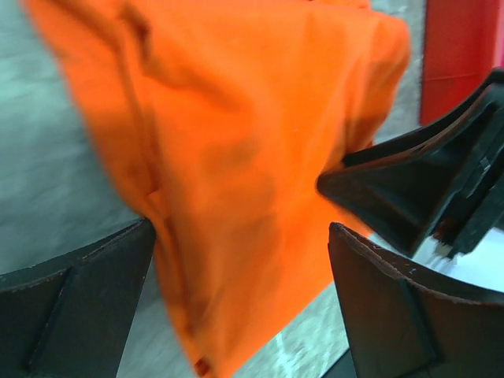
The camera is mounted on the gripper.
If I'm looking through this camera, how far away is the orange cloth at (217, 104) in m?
0.141 m
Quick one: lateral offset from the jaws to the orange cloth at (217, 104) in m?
0.010 m left
